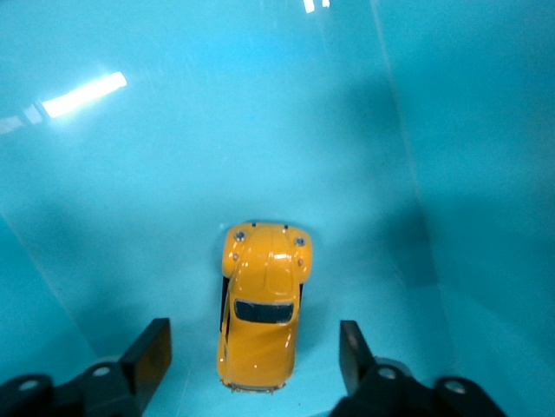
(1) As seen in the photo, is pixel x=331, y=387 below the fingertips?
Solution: yes
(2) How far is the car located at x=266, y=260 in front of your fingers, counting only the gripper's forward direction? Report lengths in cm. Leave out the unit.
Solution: 0.9
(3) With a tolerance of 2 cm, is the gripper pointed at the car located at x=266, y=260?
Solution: no
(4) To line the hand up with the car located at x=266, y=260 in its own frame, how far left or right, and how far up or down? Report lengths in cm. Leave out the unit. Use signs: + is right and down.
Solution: (0.4, -3.4)
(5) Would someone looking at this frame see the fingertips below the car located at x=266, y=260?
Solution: yes
